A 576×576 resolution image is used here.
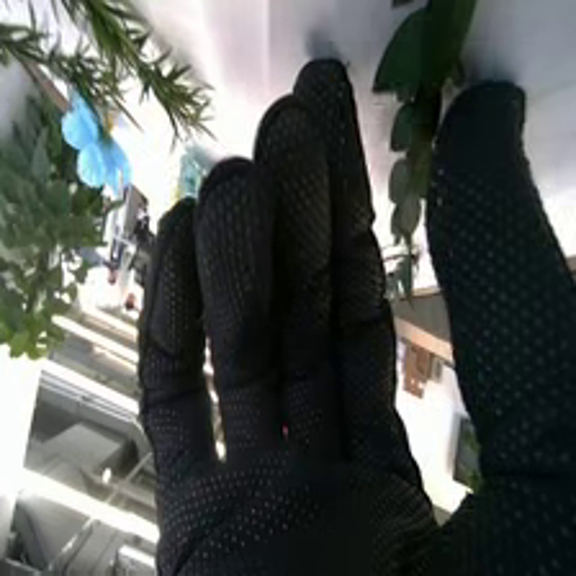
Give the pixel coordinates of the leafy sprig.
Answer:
[402, 57]

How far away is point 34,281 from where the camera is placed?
2358 millimetres
